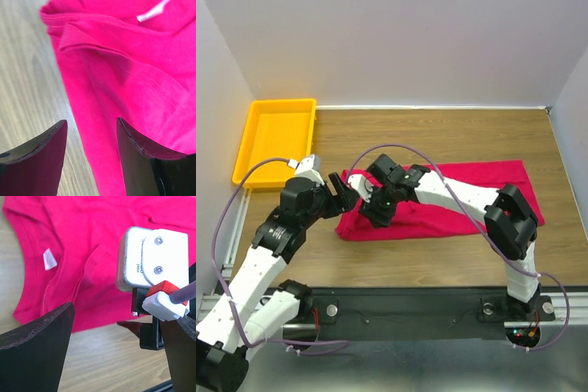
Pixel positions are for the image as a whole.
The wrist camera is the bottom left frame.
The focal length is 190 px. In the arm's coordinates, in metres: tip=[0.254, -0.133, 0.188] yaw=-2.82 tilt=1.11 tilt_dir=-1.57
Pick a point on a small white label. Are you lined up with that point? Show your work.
Small white label: at (49, 259)
Where the gripper would land if lowered straight down: (115, 306)
Error right in the picture ≈ -0.020 m
Error up in the picture ≈ 0.072 m
Picture right, in the arm's axes = (cos(yaw), sin(yaw)) = (cos(-2.82), sin(-2.82)) = (-0.949, -0.316)
Picture up, in the arm's axes = (-sin(yaw), cos(yaw)) = (0.316, -0.949)
Move = error right × picture right + error up × picture up = -0.020 × (-0.949, -0.316) + 0.072 × (0.316, -0.949) = (0.042, -0.062) m
Goal = tip + move = (0.254, -0.133) + (0.042, -0.062) = (0.296, -0.195) m
Length of the move = √(0.042² + (-0.062)²) = 0.075 m
Lined up (within 0.02 m)? 0.075 ≥ 0.02, so no
